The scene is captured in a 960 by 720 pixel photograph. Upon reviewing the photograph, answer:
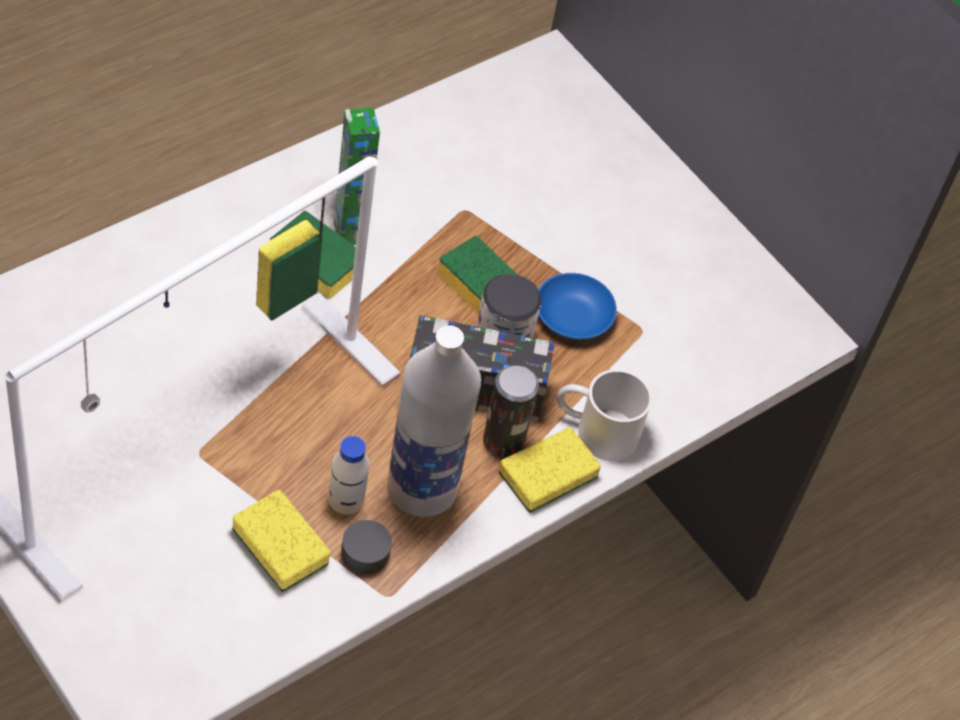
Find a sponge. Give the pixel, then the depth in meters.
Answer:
(549, 469), 2.463 meters

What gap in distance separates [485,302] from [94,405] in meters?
0.539

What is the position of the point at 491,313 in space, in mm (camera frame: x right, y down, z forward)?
(14, -58, 2498)

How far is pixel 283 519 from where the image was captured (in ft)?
7.786

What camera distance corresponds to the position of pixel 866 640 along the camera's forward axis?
320.4 cm

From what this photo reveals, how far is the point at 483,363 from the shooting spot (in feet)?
8.096

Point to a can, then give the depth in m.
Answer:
(510,411), 2.410 m

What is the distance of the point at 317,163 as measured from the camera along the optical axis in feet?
9.002

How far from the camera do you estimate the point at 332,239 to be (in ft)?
8.615

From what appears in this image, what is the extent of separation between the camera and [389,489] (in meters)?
2.437

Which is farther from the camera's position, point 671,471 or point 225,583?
point 671,471

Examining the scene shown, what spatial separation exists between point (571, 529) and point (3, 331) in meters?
1.099

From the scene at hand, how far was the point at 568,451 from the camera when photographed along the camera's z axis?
8.145 ft

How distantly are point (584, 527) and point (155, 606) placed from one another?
109.2 centimetres

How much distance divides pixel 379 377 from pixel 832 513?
110.4 cm

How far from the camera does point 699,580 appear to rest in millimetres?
3231

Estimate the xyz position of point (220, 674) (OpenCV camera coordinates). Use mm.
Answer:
(-296, 359, 2278)

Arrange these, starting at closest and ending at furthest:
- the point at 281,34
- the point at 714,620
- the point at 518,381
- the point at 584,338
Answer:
1. the point at 518,381
2. the point at 584,338
3. the point at 714,620
4. the point at 281,34

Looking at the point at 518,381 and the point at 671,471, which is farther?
the point at 671,471
